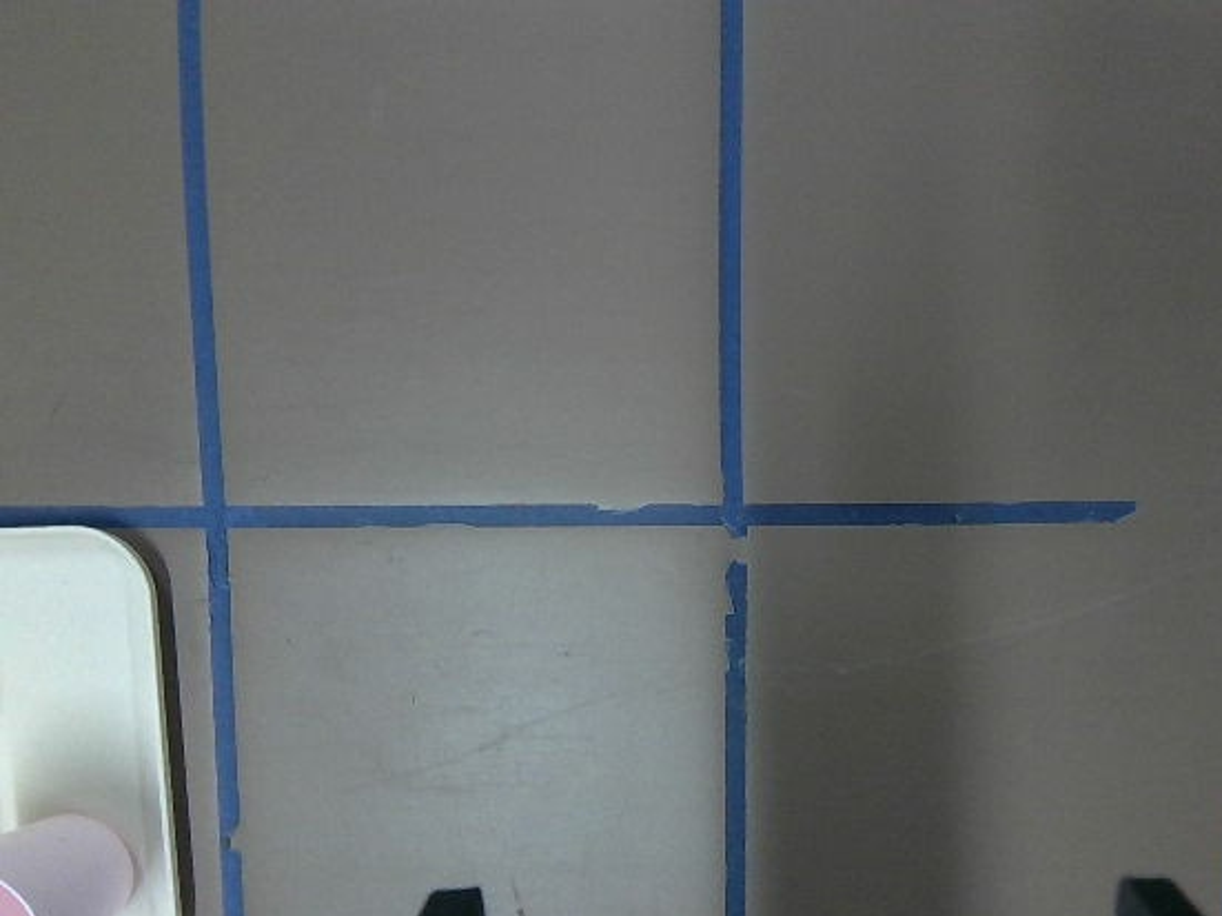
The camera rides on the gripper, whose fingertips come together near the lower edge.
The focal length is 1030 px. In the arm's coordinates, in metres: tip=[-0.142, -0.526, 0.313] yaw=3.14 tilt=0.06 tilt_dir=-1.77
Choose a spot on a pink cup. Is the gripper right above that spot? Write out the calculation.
Pink cup: pixel (67, 870)
Spot straight below the gripper: (740, 621)
Offset right in the image: about -0.293 m
Offset up in the image: about -0.095 m
Image right, in the arm's axes = (cos(yaw), sin(yaw)) = (cos(3.14), sin(3.14)) = (-1.000, 0.002)
Image up, in the arm's axes = (-sin(yaw), cos(yaw)) = (-0.002, -1.000)
Move = offset right * image right + offset up * image up = -0.293 * (-1.000, 0.002) + (-0.095) * (-0.002, -1.000) = (0.293, 0.094) m
New position = tip + move = (-0.142, -0.526) + (0.293, 0.094) = (0.151, -0.432) m
Distance to move = sqrt(0.293^2 + 0.094^2) = 0.308 m
Lined up (within 0.02 m)? 0.308 >= 0.02, so no
